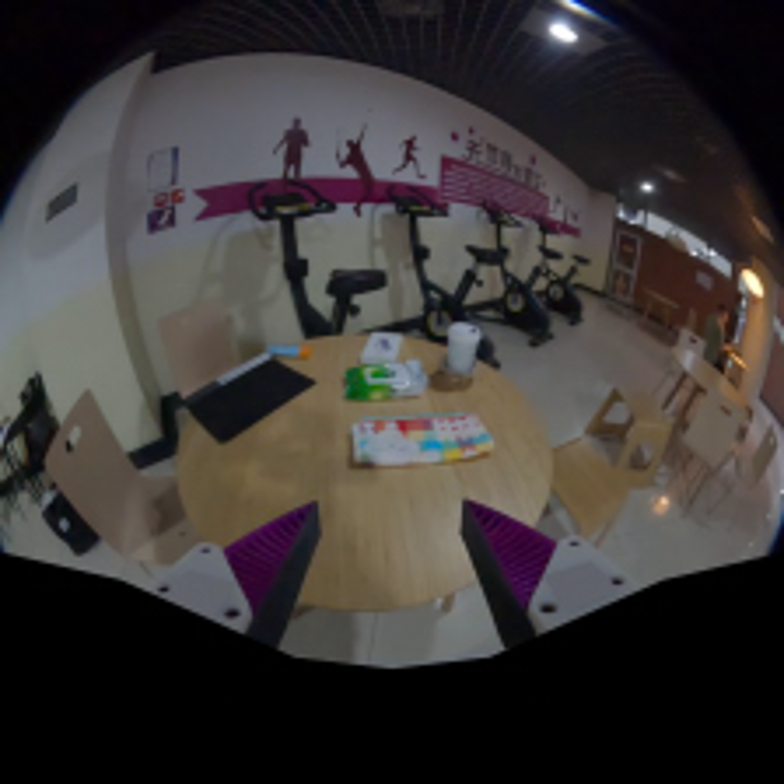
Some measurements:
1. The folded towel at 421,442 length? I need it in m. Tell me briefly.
Approximately 0.300 m.
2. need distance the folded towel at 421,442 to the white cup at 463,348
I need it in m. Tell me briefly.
Best guess: 0.304 m.
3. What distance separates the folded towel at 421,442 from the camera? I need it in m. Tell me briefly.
Roughly 0.631 m.
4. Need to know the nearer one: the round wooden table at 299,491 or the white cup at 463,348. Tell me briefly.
The round wooden table sits closer.
